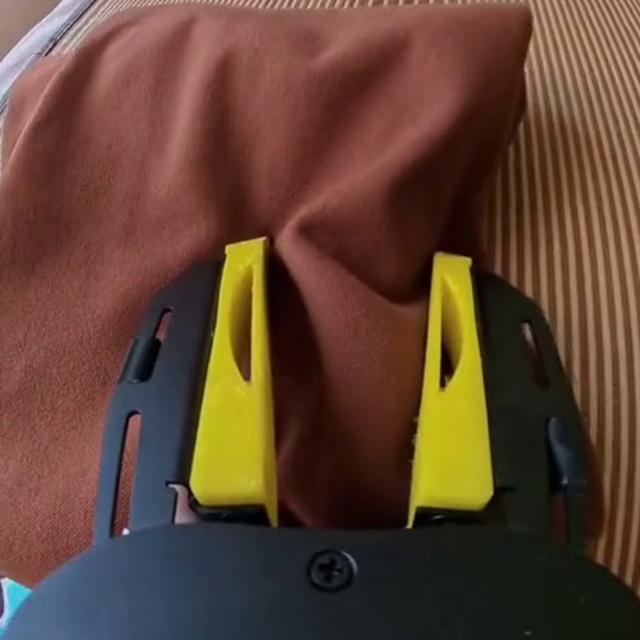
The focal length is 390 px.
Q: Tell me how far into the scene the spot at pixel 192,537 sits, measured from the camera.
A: I'd estimate 56 millimeters.
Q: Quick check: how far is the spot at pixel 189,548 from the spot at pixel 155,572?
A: Approximately 7 millimeters.
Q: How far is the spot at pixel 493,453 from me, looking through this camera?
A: The depth is 72 millimeters.
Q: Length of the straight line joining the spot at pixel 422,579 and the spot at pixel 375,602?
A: Estimated: 8 millimeters.
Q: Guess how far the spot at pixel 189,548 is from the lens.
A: The camera is 54 millimeters from the spot at pixel 189,548.
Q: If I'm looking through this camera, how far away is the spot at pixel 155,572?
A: 51 millimeters from the camera.
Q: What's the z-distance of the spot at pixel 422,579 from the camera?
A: It's roughly 50 millimeters from the lens.
